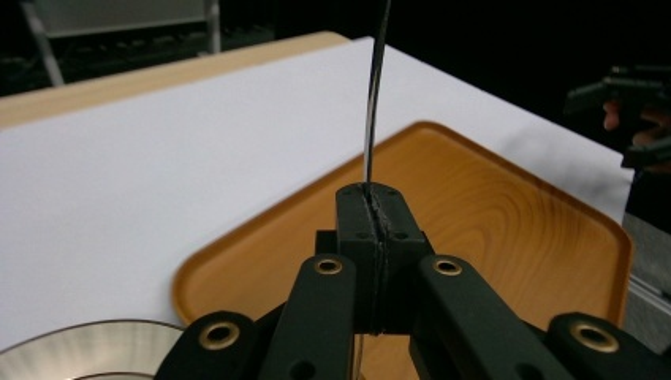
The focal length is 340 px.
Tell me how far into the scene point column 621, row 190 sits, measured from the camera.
It's roughly 0.443m from the lens.

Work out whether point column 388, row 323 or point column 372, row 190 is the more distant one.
Looks like point column 372, row 190.

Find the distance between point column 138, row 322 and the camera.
Close to 0.191m.

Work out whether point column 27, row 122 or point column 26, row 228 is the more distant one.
Looks like point column 27, row 122.

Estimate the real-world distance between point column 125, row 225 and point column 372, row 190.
About 0.237m apart.

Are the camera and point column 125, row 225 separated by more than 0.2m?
yes

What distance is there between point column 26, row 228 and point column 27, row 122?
Around 0.161m, point to point.

